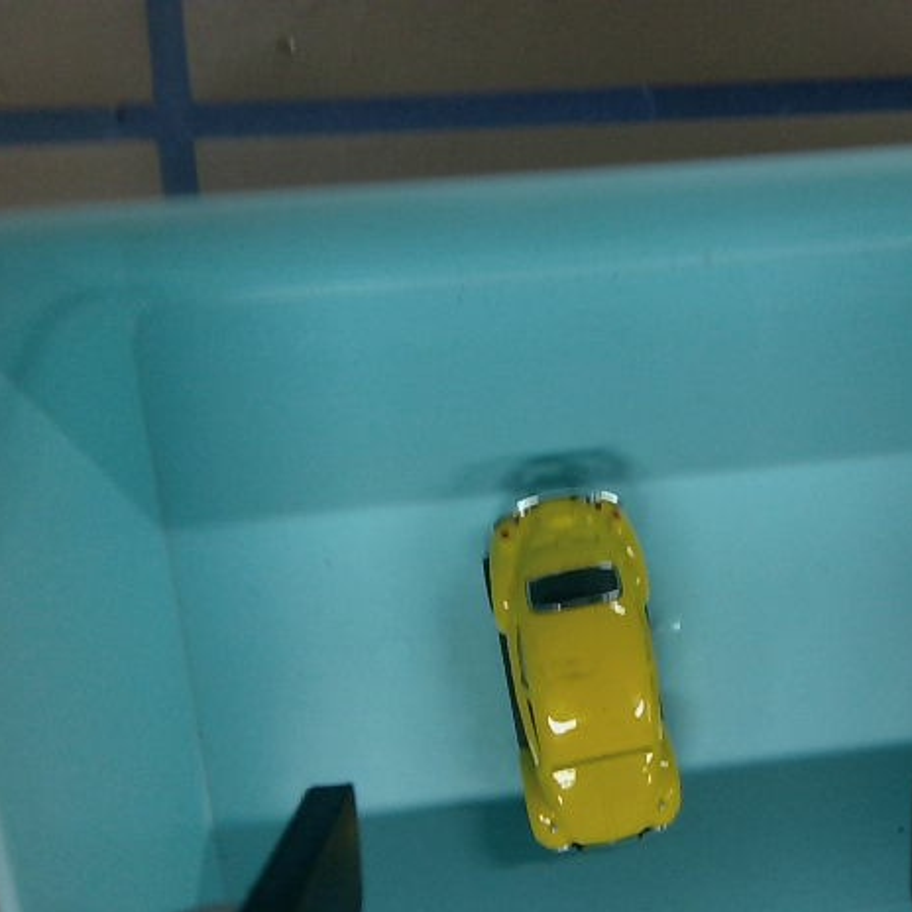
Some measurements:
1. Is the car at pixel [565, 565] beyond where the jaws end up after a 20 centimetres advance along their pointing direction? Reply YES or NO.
NO
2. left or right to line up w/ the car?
left
